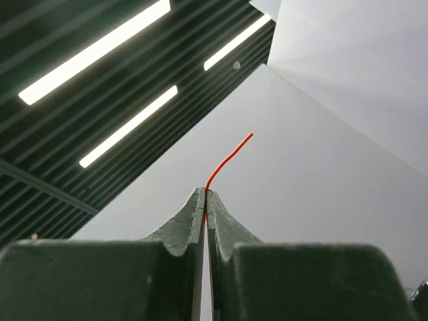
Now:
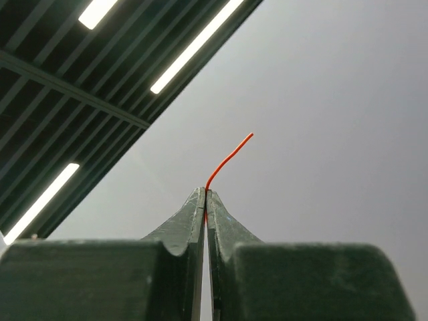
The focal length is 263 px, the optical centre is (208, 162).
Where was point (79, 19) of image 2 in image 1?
[18, 94]
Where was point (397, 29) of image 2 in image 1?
[289, 152]
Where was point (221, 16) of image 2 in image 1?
[154, 105]
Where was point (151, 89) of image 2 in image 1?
[80, 162]
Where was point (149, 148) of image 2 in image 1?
[99, 230]
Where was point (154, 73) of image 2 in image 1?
[85, 148]
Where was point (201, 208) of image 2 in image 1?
on the gripper
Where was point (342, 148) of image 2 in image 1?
[261, 232]
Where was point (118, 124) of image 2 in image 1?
[37, 196]
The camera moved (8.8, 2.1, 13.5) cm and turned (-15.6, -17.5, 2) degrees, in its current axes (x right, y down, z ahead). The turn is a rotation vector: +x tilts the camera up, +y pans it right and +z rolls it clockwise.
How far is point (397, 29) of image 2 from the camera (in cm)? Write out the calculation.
Same point in image 1: (289, 152)
Lens distortion: small
Without the rotation = (289, 152) rotated by (15.6, 17.5, -2) degrees = (396, 64)
Parallax in y = 64 - 29 = 35 px
Pixels from centre = 64 - 162 = -98 px
Depth = (focal length * move down - pixels from centre * move ahead) / parallax = (263 * 2.1 - (-98) * 13.5) / 35 = (552.3 - (-1323)) / 35 = 1875.3 / 35 = 53.6 cm
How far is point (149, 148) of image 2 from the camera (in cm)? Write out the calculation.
Same point in image 1: (99, 230)
Lens distortion: small
Without the rotation = (99, 230) rotated by (15.6, 17.5, -2) degrees = (188, 156)
Parallax in x = 188 - 149 = 39 px
Pixels from centre = 188 - 208 = -20 px
Depth = (focal length * move right - pixels from centre * move ahead) / parallax = (263 * 8.8 - (-20) * 13.5) / 39 = (2314.4 - (-270)) / 39 = 2584.4 / 39 = 66.3 cm
